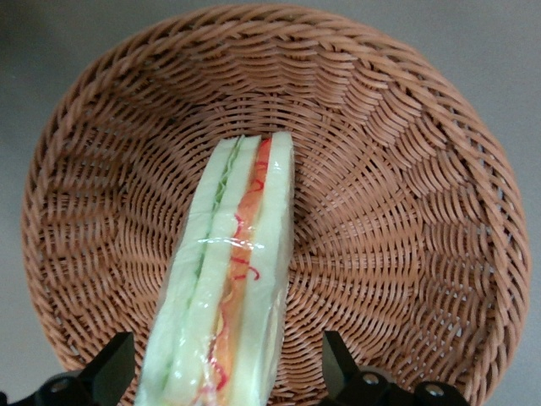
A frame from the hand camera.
<question>how far apart pixel (435, 288) and the sandwich seen at (233, 278)
A: 6.6 centimeters B: 28.0 centimeters C: 13.6 centimeters D: 57.5 centimeters</question>
<answer>C</answer>
<question>What's the as-the-crow-flies distance from pixel (433, 293) to pixel (358, 336)?
A: 3.4 centimeters B: 5.9 centimeters</question>
<answer>B</answer>
<question>the depth at pixel (157, 51)?
A: 11.7 centimeters B: 8.2 centimeters C: 5.7 centimeters D: 16.7 centimeters</question>
<answer>D</answer>
<question>Give the depth of the sandwich seen at (233, 278) relative to the camera.
A: 14.0 centimeters B: 9.1 centimeters</question>
<answer>A</answer>
<question>If you measured straight from pixel (419, 105) to pixel (205, 112) with a ruler, what would you get?
A: 12.8 centimeters B: 8.5 centimeters C: 19.2 centimeters D: 29.0 centimeters</question>
<answer>A</answer>
<question>What's the camera's distance to pixel (419, 105)?
A: 7.7 centimeters B: 15.7 centimeters</question>
<answer>B</answer>
<question>At what distance from the camera does pixel (444, 214) appear?
A: 18.6 centimeters B: 27.4 centimeters</question>
<answer>A</answer>
